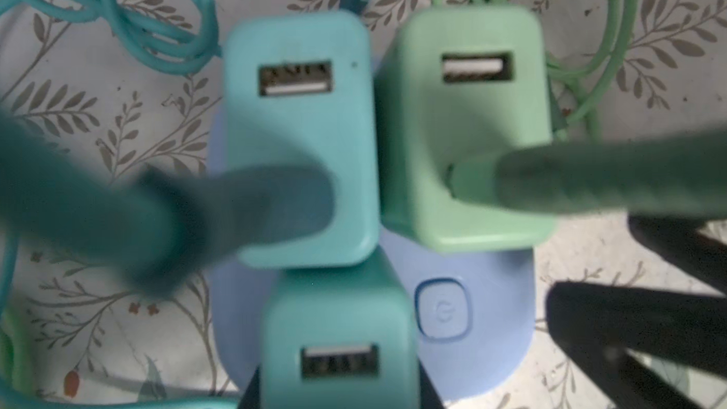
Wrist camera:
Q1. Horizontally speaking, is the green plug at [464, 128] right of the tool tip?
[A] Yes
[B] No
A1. A

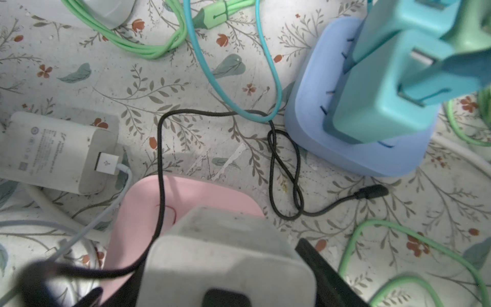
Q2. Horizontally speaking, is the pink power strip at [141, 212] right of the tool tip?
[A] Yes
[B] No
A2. B

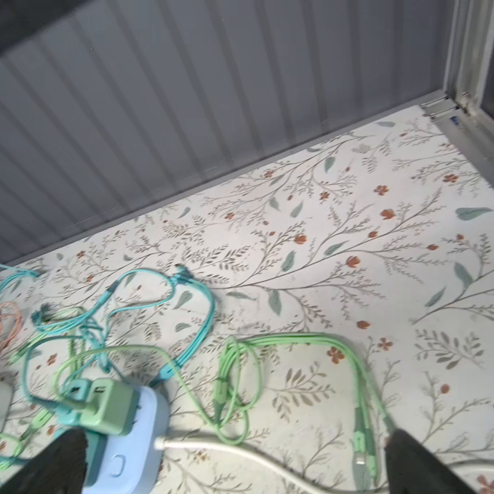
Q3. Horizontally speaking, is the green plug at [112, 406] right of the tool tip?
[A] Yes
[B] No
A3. B

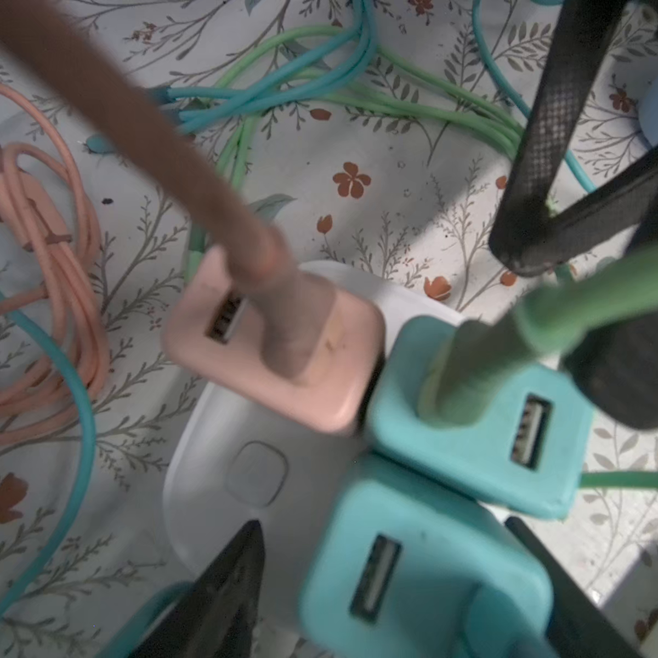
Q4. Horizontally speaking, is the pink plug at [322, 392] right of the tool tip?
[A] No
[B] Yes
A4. A

